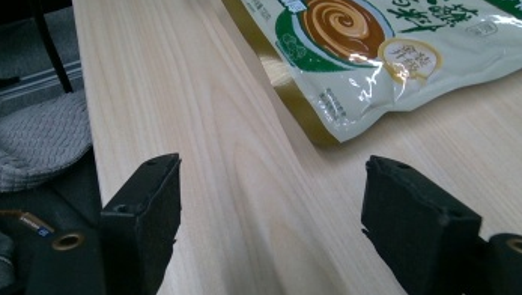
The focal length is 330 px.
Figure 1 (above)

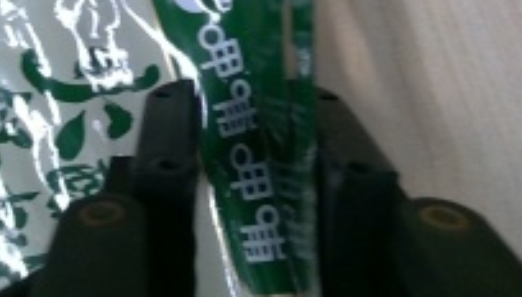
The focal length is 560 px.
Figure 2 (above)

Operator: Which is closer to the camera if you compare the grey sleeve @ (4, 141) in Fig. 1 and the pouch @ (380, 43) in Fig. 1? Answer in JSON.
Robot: {"estimate": "pouch"}
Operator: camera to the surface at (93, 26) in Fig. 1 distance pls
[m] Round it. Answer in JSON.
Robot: {"estimate_m": 0.22}
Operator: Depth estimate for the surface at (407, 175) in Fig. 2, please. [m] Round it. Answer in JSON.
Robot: {"estimate_m": 0.12}
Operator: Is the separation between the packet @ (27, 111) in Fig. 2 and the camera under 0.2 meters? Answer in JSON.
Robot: {"estimate": true}
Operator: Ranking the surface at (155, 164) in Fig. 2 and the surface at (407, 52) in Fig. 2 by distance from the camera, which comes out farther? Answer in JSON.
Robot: {"estimate": "surface at (407, 52) in Fig. 2"}
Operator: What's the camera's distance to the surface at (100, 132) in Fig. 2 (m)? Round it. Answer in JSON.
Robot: {"estimate_m": 0.10}
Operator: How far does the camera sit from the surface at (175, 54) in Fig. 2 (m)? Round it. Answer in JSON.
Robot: {"estimate_m": 0.10}
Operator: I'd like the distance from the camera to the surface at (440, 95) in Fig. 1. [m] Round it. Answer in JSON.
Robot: {"estimate_m": 0.17}
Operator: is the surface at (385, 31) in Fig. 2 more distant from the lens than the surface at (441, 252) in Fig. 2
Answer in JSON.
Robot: {"estimate": true}
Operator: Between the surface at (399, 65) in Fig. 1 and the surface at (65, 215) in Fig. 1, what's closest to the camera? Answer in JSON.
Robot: {"estimate": "surface at (399, 65) in Fig. 1"}
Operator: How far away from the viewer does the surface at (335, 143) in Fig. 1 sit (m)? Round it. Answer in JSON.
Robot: {"estimate_m": 0.15}
